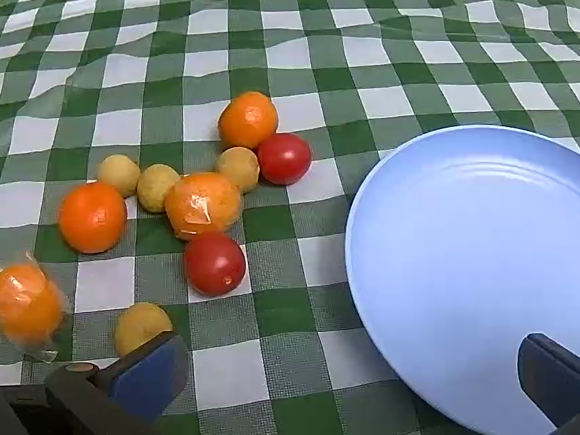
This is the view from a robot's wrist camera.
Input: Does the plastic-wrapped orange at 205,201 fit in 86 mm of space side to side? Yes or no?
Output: yes
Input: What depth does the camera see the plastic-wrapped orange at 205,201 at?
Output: approx. 254 mm
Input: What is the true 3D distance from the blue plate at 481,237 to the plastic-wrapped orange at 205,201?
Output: approx. 154 mm
